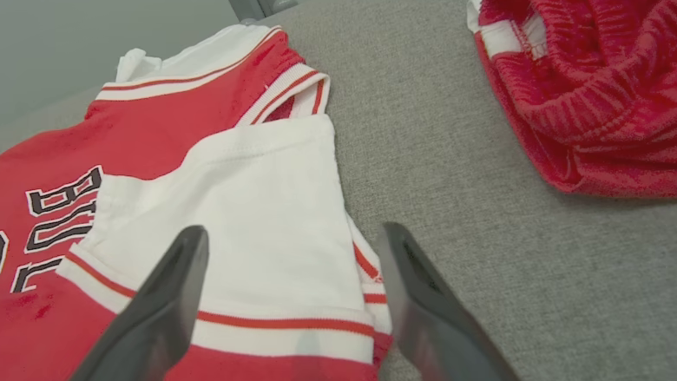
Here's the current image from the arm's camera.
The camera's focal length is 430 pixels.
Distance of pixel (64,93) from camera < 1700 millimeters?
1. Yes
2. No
1
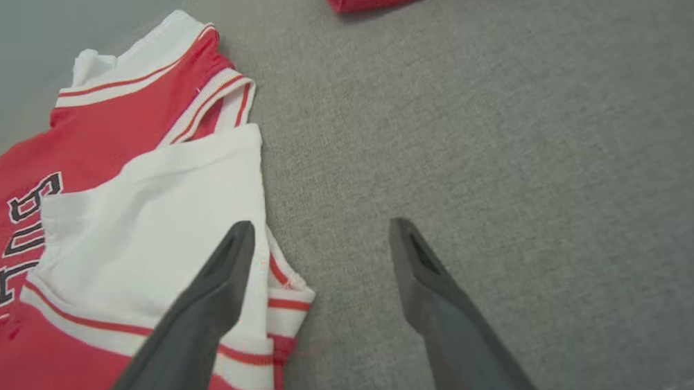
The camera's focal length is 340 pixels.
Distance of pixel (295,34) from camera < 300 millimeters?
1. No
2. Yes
2
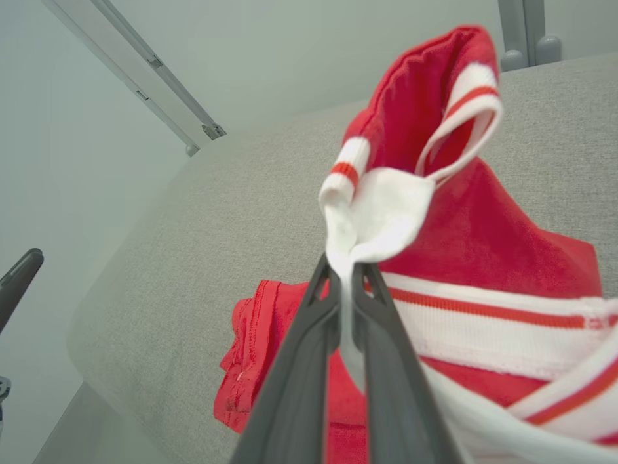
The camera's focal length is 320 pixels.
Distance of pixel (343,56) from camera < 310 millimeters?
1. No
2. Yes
1
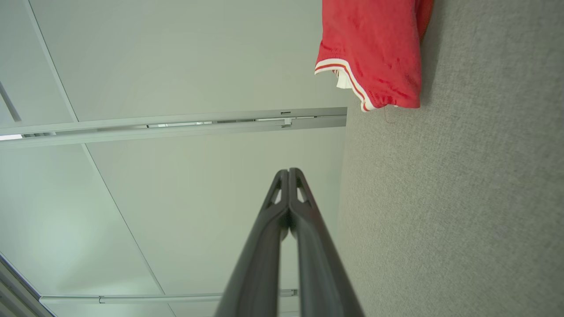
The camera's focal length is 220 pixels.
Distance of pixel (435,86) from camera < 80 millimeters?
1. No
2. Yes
1
